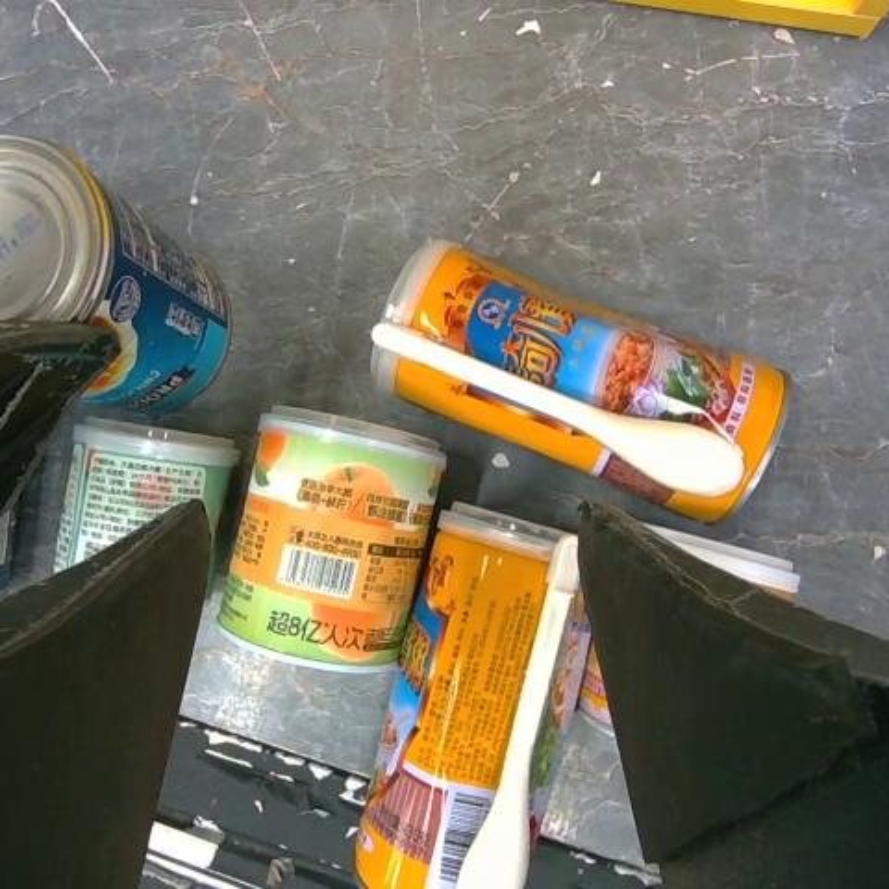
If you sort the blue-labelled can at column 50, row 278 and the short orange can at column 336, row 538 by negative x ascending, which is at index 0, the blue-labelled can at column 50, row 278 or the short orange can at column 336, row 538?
The short orange can.
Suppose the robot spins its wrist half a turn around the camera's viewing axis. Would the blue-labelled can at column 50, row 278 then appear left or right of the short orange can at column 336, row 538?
Right.
